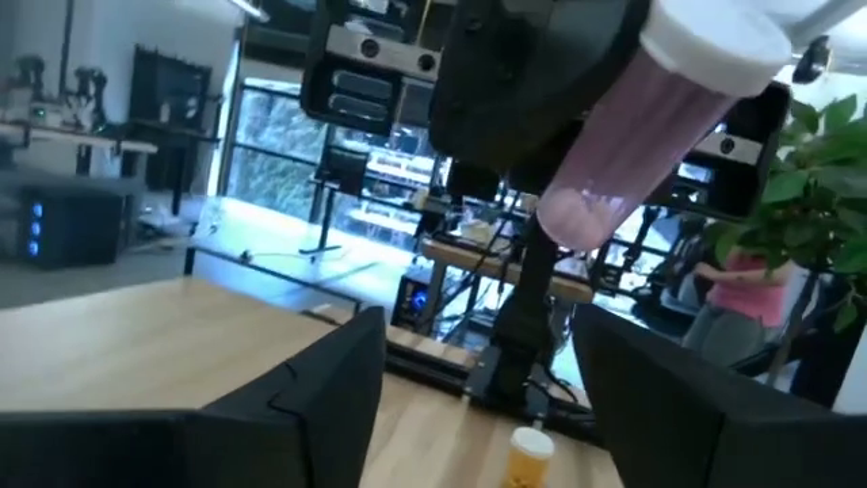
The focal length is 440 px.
- Say the depth of the pink bottle. Measure in cm. Answer in JSON.
- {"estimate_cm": 8.0}
- Estimate how much forward motion is left before the fingertips draw level with the white cap at (531, 441). Measure in cm. Answer in JSON.
- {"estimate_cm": 27.2}
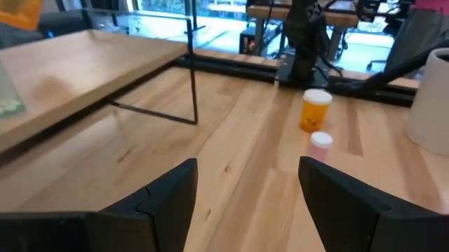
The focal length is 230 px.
- Say the depth of the small pink bottle at (321, 140). Measure in cm. Answer in JSON.
- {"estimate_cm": 29.1}
- Estimate how much forward motion is left before the fingertips draw level with the orange bottle at (19, 15). Measure in cm. Answer in JSON.
- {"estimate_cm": 15.7}
